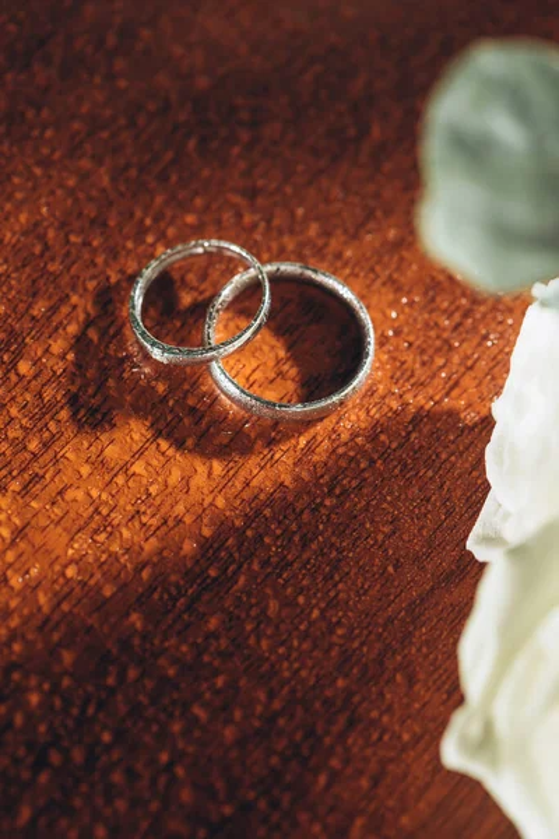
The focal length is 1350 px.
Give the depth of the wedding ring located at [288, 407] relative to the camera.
It's 16.8 centimetres away.
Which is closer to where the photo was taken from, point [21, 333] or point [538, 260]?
Point [538, 260] is nearer the lens.
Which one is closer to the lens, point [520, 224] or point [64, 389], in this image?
It's point [520, 224].
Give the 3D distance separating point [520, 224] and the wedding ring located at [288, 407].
Looks like 3.9 centimetres.
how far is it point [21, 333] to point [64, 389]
Just about 1.0 centimetres.
